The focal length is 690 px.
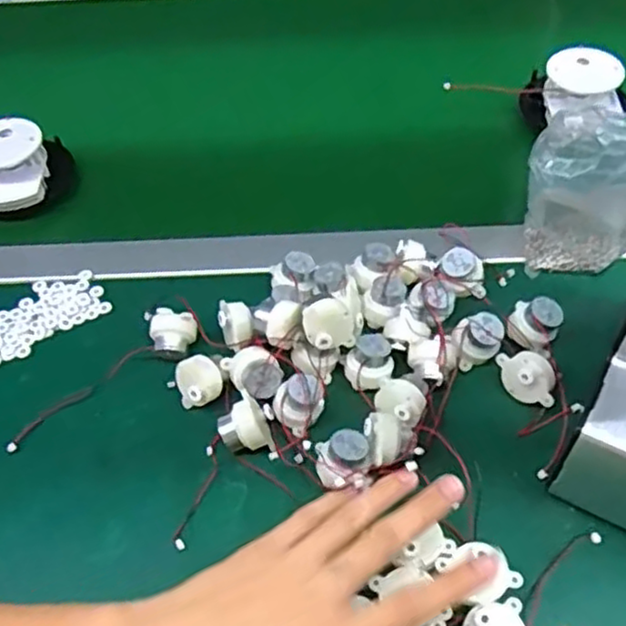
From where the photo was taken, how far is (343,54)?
2.745 ft

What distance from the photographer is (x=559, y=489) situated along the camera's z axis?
1.336 ft

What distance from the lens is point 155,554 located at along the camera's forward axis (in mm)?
407

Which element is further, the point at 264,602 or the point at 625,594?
the point at 625,594

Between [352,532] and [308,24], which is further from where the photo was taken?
[308,24]

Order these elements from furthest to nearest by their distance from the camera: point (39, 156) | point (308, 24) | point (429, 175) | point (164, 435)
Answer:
point (308, 24)
point (429, 175)
point (39, 156)
point (164, 435)

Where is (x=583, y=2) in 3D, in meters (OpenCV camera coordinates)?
(0.306, -0.347, 0.800)

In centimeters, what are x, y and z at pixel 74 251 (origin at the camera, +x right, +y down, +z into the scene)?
(-19.5, -4.8, 56.6)

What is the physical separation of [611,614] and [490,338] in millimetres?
181

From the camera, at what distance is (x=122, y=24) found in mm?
873

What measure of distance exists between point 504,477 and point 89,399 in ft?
0.93

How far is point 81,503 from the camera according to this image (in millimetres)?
431

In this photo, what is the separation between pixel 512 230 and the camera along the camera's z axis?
0.55 metres

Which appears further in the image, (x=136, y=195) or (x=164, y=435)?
(x=136, y=195)

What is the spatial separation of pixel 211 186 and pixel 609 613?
1.663ft

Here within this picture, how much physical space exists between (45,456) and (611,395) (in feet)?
1.16

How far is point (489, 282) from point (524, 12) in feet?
1.44

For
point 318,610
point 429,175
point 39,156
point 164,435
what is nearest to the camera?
point 318,610

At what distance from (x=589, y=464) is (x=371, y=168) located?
0.42 metres

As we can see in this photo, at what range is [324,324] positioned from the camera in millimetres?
447

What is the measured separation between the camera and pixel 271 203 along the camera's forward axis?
719mm

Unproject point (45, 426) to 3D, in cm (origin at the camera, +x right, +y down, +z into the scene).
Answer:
(-18.1, 7.8, 46.2)

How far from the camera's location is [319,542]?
13.66 inches
